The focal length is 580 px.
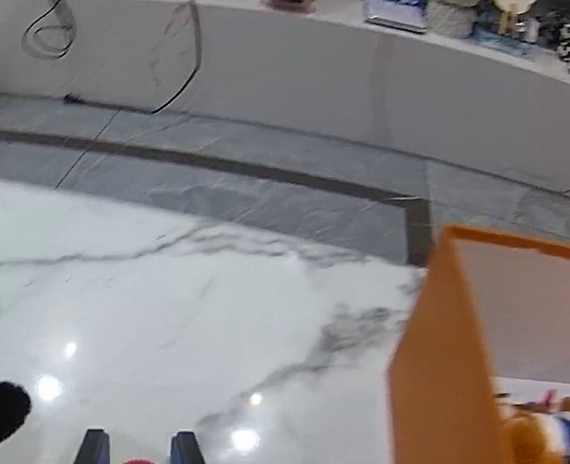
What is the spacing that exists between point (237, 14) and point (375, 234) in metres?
0.59

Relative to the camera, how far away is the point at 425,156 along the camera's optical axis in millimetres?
1460

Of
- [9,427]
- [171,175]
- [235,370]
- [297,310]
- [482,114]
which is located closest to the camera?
[9,427]

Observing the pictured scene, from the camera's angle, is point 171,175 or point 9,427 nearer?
point 9,427

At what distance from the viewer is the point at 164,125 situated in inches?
56.02

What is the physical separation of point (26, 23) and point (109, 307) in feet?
4.15

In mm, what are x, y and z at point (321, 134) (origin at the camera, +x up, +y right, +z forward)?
(243, 98, 1470)

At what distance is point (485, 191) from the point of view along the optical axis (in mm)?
1388

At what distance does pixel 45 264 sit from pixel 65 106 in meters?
1.19

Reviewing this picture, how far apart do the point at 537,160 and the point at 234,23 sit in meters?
0.81

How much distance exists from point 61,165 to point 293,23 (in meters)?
0.62

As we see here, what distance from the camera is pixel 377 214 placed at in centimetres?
123.8

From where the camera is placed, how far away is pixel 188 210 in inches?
45.91

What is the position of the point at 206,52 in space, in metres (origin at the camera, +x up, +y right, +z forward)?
(0.436, -0.175, 1.373)

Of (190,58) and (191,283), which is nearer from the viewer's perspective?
(191,283)

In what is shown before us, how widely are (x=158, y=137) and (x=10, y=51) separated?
0.50 m

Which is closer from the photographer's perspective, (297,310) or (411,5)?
(297,310)

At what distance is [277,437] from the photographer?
0.32 m

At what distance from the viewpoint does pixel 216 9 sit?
51.45 inches

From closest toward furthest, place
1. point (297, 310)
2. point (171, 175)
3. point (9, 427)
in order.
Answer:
point (9, 427) < point (297, 310) < point (171, 175)

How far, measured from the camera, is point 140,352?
1.161 ft

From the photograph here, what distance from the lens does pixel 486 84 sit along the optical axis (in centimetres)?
132.0

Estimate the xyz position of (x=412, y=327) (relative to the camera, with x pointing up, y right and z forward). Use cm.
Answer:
(-5.3, 7.6, 33.5)
